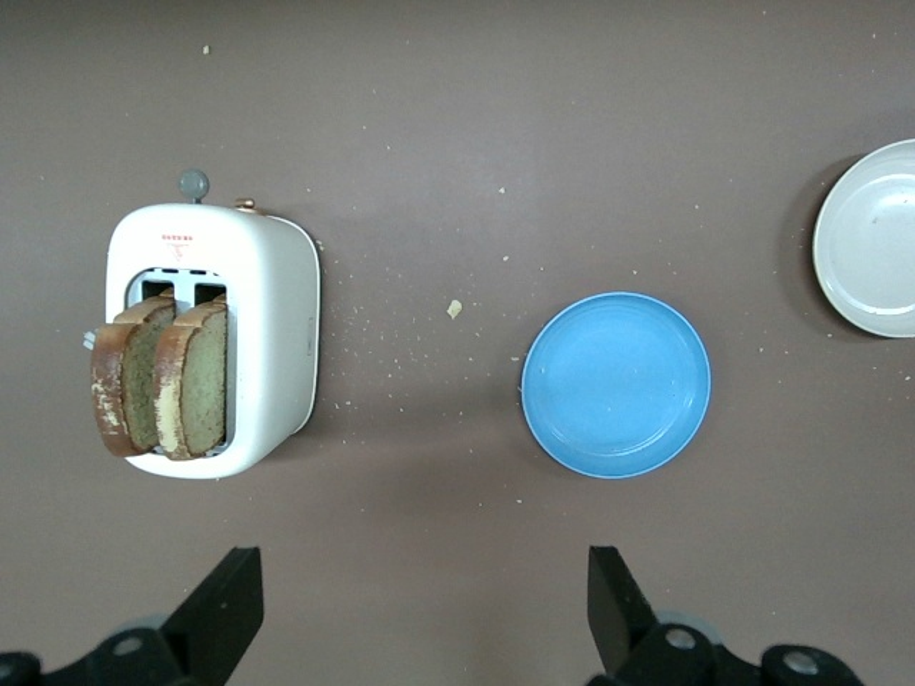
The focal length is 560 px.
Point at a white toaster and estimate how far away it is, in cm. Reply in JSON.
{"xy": [273, 330], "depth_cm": 45.0}
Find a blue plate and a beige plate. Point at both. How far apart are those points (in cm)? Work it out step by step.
Blue plate: at (616, 385), depth ≈ 59.5 cm
Beige plate: at (869, 237), depth ≈ 55.7 cm
Difference across the image ≈ 29.1 cm
Depth difference = 59.5 - 55.7 = 3.8 cm
Total distance = √(difference across the image² + depth difference²) = √(29.1² + 3.8²) = 29.3 cm
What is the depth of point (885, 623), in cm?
63.4
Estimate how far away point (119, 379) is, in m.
0.360
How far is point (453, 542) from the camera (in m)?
0.624
